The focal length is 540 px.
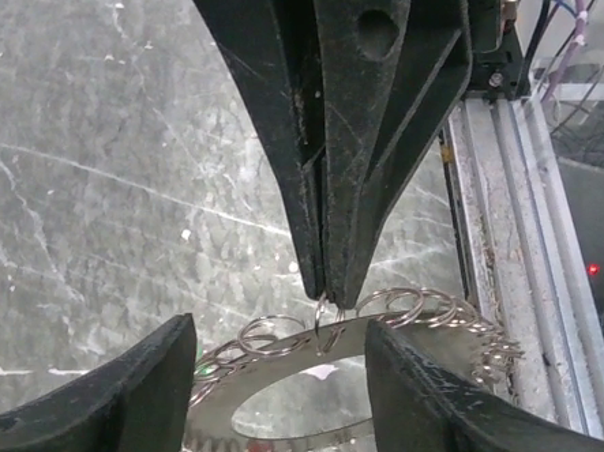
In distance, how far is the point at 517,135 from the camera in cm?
50.1

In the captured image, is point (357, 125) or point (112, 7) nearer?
point (357, 125)

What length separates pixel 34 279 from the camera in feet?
1.39

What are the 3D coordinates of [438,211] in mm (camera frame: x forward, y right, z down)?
(459, 115, -11)

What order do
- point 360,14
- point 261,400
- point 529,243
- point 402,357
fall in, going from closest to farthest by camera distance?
point 360,14 → point 402,357 → point 261,400 → point 529,243

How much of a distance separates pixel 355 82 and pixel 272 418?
1.016 ft

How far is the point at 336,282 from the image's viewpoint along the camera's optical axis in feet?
0.48

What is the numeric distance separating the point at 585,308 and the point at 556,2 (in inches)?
13.25

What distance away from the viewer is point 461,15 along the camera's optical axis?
13.3cm

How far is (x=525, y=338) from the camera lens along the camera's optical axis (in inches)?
15.86

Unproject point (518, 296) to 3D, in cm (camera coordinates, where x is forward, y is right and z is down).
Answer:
(42.0, 17.0, 5.5)

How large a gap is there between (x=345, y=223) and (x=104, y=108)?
44.6 centimetres

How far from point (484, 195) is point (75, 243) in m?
0.35

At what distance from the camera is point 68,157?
486mm

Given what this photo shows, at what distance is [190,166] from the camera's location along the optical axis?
480 millimetres

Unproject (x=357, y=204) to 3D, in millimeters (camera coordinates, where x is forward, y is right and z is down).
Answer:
(131, 13, -5)

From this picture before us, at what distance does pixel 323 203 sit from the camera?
13.6 centimetres

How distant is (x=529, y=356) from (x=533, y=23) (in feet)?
1.14

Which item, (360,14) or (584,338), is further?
(584,338)

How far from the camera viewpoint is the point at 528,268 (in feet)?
1.43

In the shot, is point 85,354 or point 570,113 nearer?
point 85,354

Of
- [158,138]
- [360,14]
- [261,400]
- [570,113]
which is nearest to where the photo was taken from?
[360,14]

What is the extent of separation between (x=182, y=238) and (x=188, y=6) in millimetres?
288
